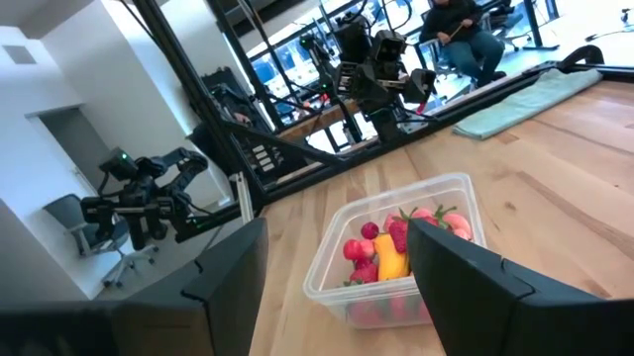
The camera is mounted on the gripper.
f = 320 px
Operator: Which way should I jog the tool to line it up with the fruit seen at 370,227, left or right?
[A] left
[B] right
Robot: B
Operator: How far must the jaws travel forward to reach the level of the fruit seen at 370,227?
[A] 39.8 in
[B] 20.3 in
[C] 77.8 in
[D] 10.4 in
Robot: D
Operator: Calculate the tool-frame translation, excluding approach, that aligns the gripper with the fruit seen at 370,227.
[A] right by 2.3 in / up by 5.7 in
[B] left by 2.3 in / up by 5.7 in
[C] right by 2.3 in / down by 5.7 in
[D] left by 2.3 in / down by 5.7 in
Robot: C
